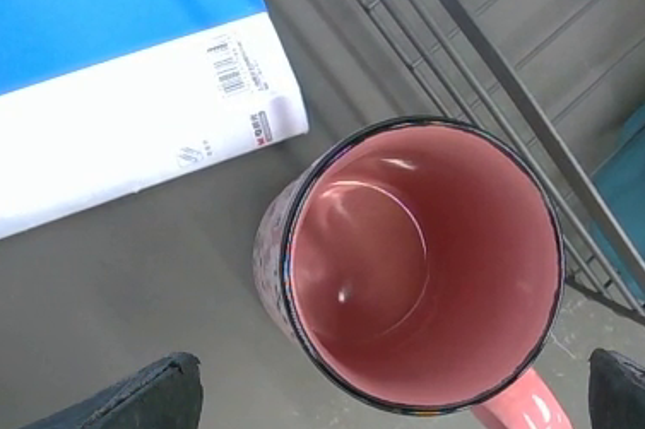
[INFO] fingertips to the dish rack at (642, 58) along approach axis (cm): 22.6
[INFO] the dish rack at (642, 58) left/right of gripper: right
